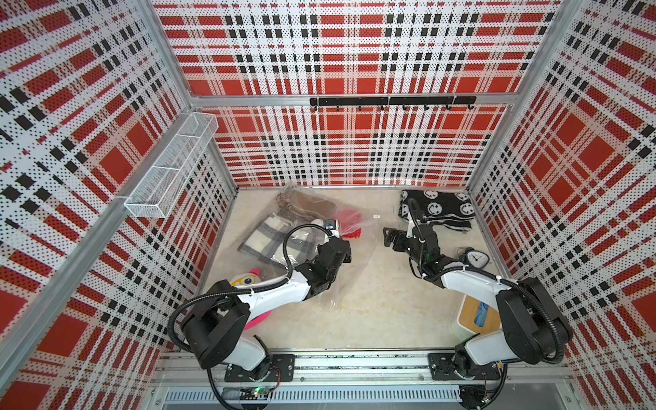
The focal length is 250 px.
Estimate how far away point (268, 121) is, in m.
0.996
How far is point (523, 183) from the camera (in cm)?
92.1
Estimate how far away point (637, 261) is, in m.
0.569
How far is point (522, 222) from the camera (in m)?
0.929
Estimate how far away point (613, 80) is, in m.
0.615
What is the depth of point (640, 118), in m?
0.559
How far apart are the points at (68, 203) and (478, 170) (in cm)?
137.6
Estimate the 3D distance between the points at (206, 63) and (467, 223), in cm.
113.8
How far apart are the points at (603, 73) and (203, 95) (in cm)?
119.9
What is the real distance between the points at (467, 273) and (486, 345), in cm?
17.1
